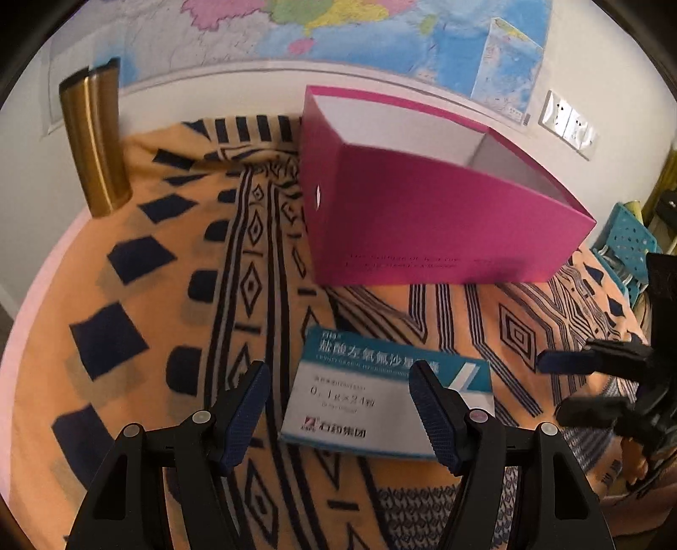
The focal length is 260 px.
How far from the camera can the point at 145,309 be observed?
5.78 inches

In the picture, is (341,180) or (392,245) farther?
(392,245)

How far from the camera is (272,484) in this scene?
0.10m

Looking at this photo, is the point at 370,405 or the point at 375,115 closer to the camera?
the point at 370,405

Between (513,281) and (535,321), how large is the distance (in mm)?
51

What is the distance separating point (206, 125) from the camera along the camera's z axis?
0.26 metres

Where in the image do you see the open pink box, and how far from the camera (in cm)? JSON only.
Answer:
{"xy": [444, 220], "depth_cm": 15.2}

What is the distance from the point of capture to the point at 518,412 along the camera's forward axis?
14.1 cm

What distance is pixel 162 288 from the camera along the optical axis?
16.0 centimetres

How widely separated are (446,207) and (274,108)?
1.002ft

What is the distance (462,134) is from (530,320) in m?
0.29

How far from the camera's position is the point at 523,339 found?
0.19m

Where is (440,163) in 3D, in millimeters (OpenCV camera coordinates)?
(53, -71, 117)

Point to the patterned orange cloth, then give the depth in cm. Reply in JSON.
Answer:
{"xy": [148, 296], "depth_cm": 15.4}

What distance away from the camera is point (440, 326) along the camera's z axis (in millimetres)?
179

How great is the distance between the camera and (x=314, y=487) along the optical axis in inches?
4.06

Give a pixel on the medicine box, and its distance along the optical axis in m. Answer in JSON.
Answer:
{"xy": [381, 402], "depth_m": 0.121}

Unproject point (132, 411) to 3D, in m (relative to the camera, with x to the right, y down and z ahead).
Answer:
(-0.119, 0.065, 0.104)

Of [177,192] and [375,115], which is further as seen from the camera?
[375,115]

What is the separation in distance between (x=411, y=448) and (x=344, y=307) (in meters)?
0.10
